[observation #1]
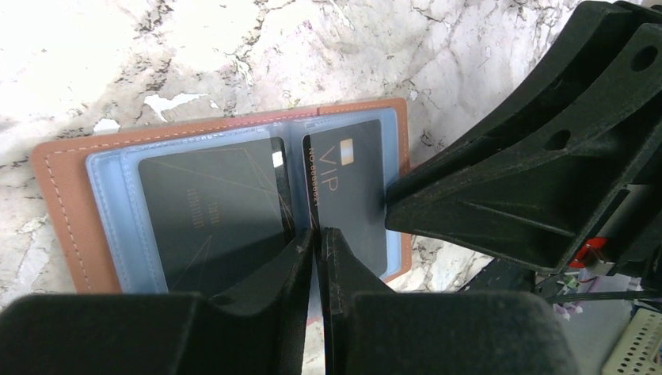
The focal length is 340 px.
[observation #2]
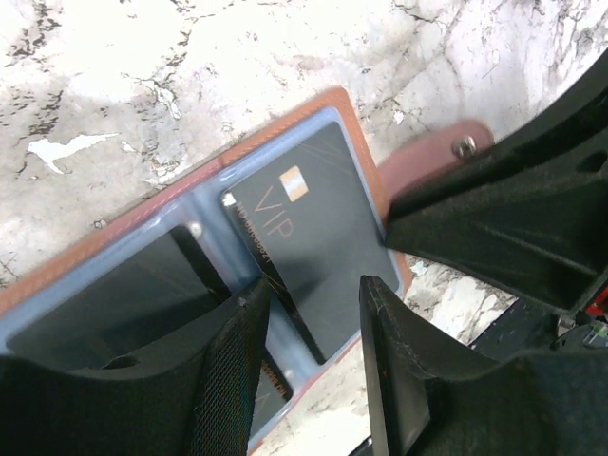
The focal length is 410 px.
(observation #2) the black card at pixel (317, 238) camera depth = 6.5 inches.
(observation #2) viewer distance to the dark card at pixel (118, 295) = 5.0 inches.
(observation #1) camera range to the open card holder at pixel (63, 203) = 4.1 inches.
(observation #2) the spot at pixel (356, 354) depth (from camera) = 7.7 inches.
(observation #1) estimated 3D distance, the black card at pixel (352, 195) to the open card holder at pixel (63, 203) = 4.3 inches.
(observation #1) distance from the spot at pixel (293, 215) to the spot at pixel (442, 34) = 5.6 inches.
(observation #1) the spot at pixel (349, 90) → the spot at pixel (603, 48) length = 4.1 inches.
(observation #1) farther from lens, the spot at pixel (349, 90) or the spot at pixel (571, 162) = The spot at pixel (349, 90).
